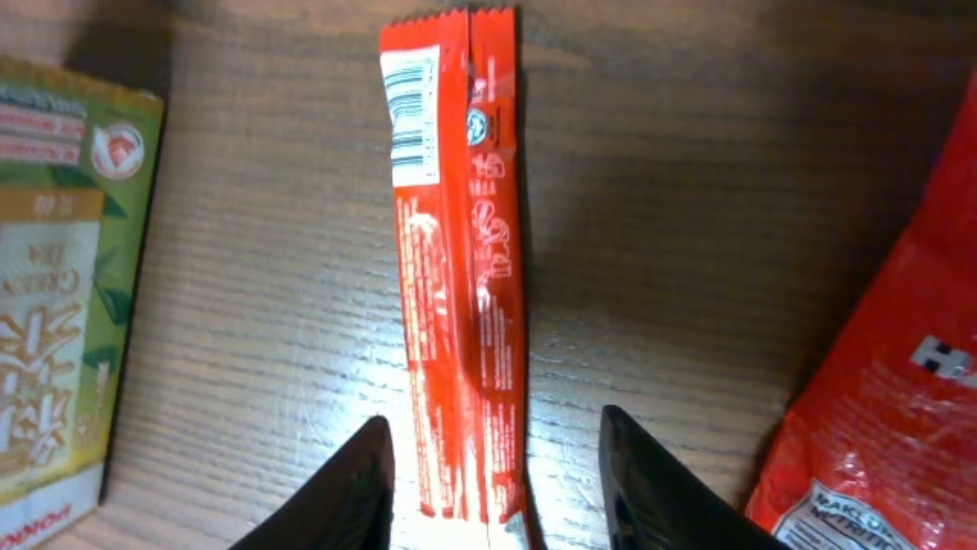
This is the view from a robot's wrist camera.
Input: Find: distance between gripper tips and the red packet at (446, 52).
Output: 8.9 cm
